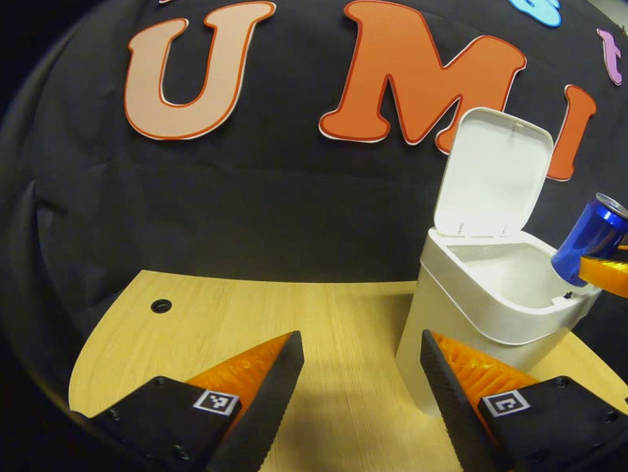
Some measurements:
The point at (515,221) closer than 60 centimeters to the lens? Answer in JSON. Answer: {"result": true}
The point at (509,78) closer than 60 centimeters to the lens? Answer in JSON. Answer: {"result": true}
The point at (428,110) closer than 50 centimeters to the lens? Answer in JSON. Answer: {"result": true}
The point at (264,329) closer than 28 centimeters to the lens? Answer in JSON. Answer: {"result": false}
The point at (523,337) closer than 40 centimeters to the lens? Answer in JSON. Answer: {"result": true}
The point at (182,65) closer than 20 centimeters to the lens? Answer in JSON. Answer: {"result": false}
